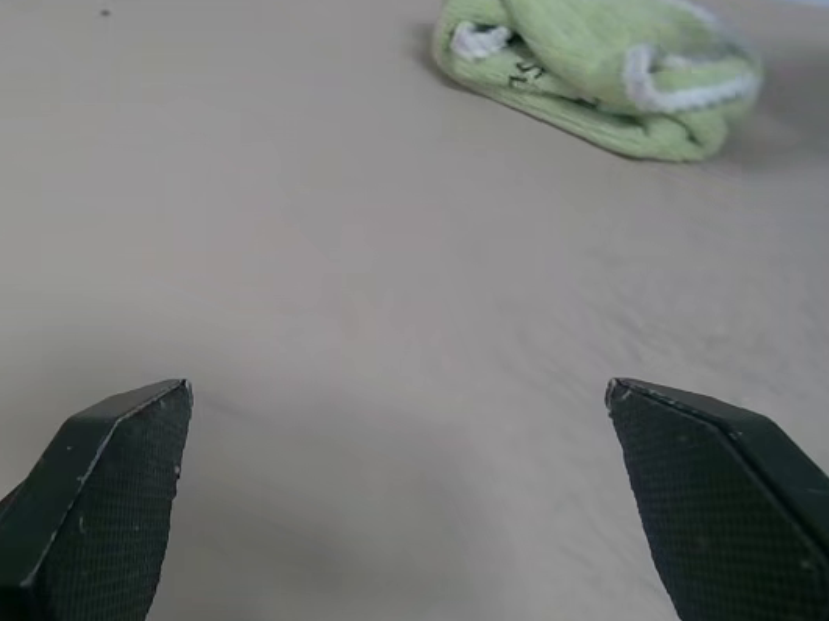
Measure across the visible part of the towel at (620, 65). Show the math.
True size ≈ 15.0 cm
Opposite edges: (445, 0), (745, 112)
Size in the image = √((745 − 445)² + (112 − 0)²) = 320 px
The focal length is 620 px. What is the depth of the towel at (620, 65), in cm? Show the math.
Depth = focal length × true size ÷ size in the image = 620 × 15.0 ÷ 320 = 29.1 cm
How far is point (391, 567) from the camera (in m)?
0.144
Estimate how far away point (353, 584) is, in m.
0.138
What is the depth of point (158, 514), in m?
0.086
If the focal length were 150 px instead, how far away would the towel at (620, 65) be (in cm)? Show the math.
Depth = focal length × true size ÷ size in the image = 150 × 15.0 ÷ 320 = 7.0 cm
